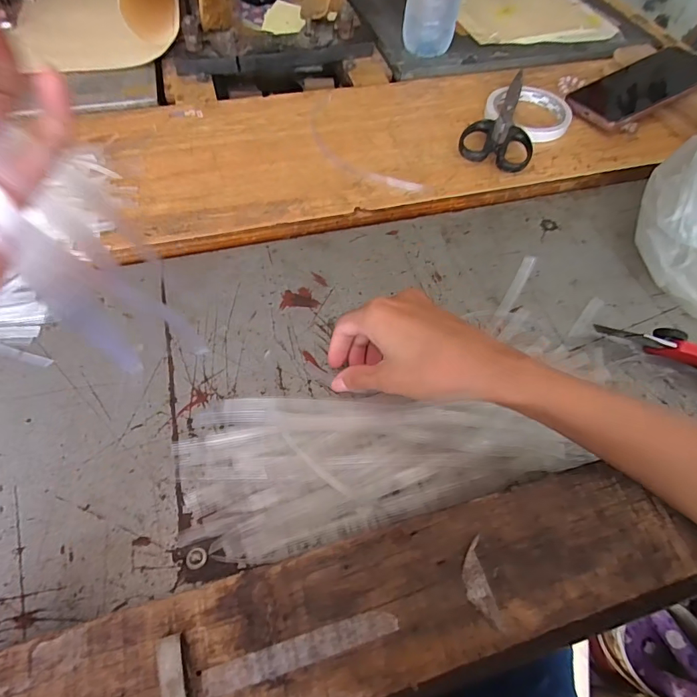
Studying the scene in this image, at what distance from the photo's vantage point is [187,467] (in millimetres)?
282

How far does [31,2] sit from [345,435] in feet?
2.491

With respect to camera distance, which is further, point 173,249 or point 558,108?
point 558,108

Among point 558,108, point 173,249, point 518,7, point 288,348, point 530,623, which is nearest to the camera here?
point 530,623

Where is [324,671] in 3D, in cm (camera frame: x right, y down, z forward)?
(-1.1, 14.6, 19.2)

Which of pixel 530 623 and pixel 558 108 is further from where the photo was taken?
pixel 558 108

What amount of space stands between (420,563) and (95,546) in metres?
0.194

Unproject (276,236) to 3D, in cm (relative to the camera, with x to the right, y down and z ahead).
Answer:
(-6.7, -10.5, 39.8)

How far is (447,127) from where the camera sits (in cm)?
48.1

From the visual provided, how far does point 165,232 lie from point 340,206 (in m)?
0.161

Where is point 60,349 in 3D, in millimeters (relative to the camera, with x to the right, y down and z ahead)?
(-220, 1, 326)

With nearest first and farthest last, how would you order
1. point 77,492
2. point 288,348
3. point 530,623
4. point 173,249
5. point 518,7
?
point 530,623, point 77,492, point 288,348, point 173,249, point 518,7

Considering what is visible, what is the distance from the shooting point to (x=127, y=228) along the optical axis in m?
0.378

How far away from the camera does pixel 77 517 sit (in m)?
0.264

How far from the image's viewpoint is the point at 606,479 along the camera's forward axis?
0.240 metres

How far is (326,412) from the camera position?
0.990 feet

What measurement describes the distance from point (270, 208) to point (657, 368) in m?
0.355

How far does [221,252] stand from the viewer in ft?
1.261

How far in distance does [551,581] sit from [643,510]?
0.224ft

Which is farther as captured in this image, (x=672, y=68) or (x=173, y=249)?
(x=672, y=68)

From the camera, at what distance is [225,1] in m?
0.509

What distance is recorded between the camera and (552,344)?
0.341m

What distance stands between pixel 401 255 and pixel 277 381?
168 mm
